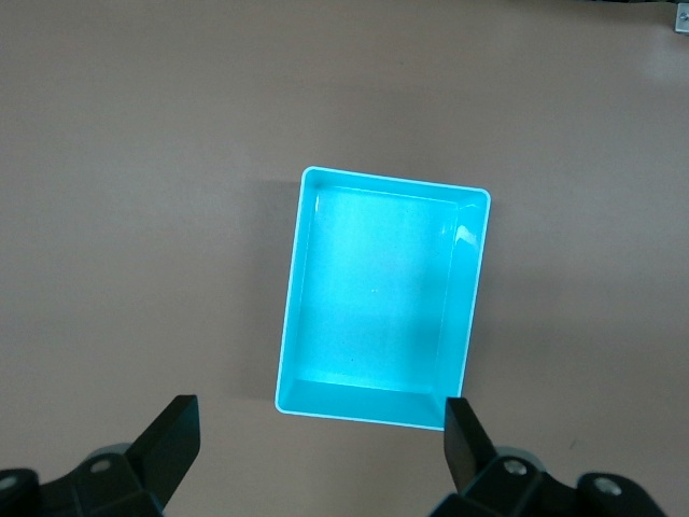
Prompt: How far does the camera sit from the spot at pixel (394, 298) in cm?
Response: 64.0 cm

Prompt: From this vantage point, how far off is the spot at pixel (663, 83) in cm?
Response: 62.9 cm

Prompt: Tell me the distance from the camera to the spot at pixel (665, 36). In cm, please.
Response: 62.4 cm

Prompt: Tell me the distance from the viewpoint to the spot at pixel (534, 488). In cm, please.
Response: 9.9 cm

